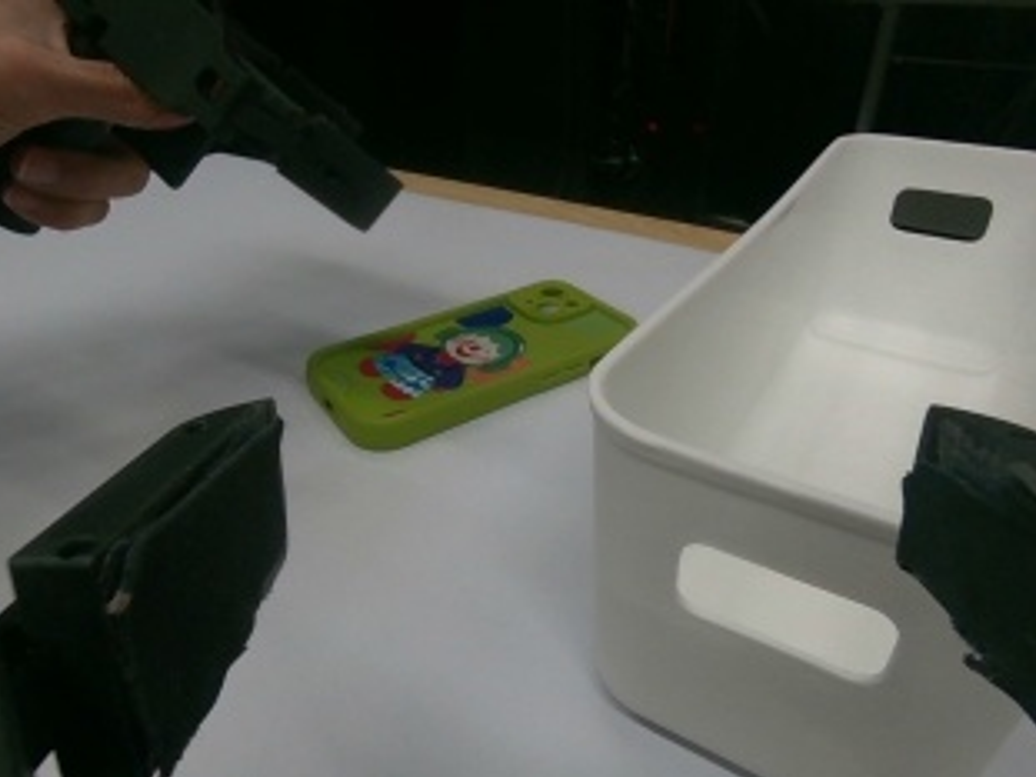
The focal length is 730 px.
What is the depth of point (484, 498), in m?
0.266
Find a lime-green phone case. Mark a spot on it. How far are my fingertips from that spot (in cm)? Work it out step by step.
Where the fingertips would meet: pixel (575, 440), depth ≈ 11.2 cm
Lime-green phone case: pixel (428, 375), depth ≈ 31.8 cm
Ahead = object depth − fingertip depth = 31.8 − 11.2 = 20.6 cm
Right of the fingertips ≈ -4.8 cm
Down from the fingertips ≈ -1.7 cm
Distance = √(ahead² + right² + down²) = √(20.6² + (-4.8)² + (-1.7)²) = 21.2 cm
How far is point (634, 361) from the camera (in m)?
0.164
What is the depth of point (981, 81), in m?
1.520
